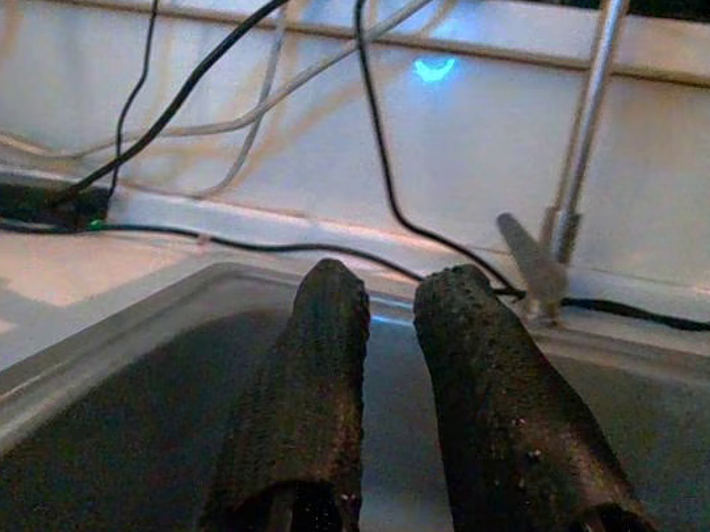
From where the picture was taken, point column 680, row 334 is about 423 mm away.
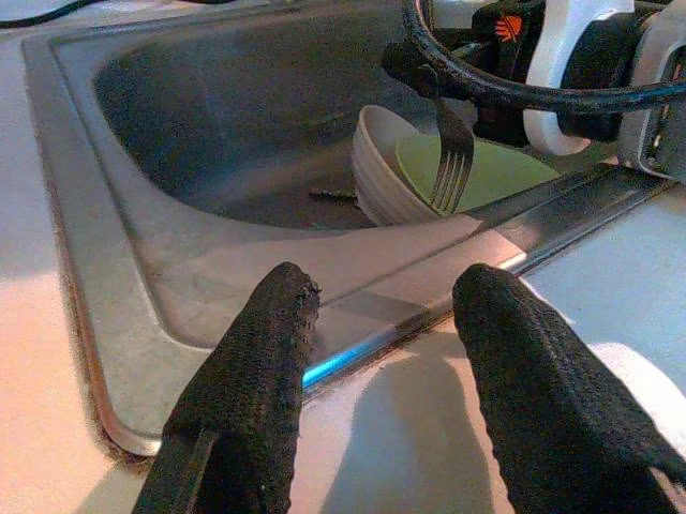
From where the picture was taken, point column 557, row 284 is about 138 mm away.
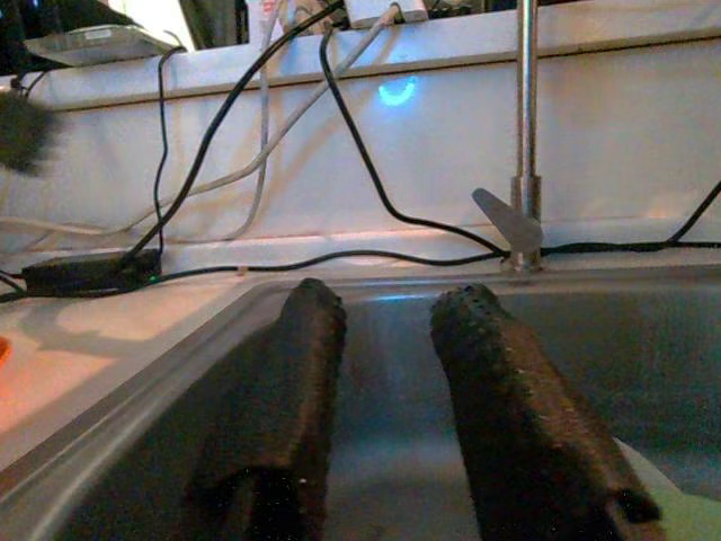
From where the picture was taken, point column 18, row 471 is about 189 mm away.
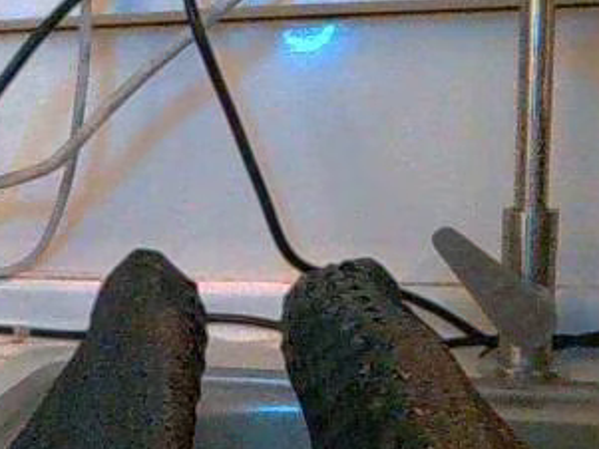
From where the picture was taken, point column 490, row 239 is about 472 mm away.
